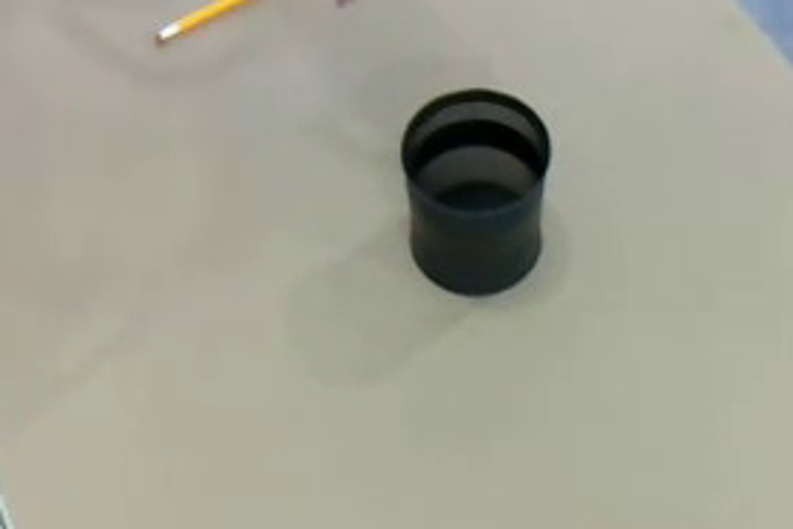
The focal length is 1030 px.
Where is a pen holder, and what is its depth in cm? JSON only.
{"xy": [476, 146], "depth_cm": 59.2}
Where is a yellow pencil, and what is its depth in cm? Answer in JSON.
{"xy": [197, 18], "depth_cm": 70.4}
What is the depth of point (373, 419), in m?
0.60
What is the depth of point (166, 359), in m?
0.61
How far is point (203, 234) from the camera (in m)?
0.64
